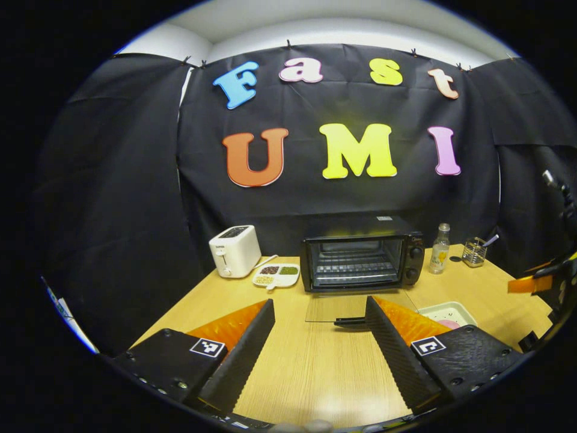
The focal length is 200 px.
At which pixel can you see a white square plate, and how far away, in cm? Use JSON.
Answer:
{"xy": [449, 312], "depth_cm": 28.8}

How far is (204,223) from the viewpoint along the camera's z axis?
93.0cm

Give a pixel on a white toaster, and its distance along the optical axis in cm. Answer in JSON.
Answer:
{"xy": [234, 250], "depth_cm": 62.4}

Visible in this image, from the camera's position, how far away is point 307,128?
803 millimetres

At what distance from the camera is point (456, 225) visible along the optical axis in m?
0.721

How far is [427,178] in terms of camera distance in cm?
72.2

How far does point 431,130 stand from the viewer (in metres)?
0.659

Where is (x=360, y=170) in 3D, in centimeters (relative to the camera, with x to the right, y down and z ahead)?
(31.7, -23.9, 79.9)

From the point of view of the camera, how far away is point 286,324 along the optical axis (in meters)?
0.406

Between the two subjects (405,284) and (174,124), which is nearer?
(405,284)

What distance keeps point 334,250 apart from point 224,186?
0.597 meters

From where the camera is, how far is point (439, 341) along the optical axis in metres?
0.050

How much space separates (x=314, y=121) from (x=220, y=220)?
0.694 meters

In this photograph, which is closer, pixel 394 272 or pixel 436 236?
pixel 394 272

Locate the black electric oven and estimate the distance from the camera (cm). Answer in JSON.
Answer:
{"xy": [361, 252], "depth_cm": 63.1}

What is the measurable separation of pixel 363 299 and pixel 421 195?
0.638 m

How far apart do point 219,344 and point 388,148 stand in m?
0.955

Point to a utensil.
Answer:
(491, 240)

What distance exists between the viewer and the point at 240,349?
75mm

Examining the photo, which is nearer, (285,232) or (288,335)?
(288,335)

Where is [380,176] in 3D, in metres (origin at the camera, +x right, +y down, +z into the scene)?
(0.413, -0.212, 0.783)

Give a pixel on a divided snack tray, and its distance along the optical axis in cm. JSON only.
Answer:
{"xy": [276, 275], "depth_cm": 63.7}

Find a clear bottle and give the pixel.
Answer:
(440, 249)
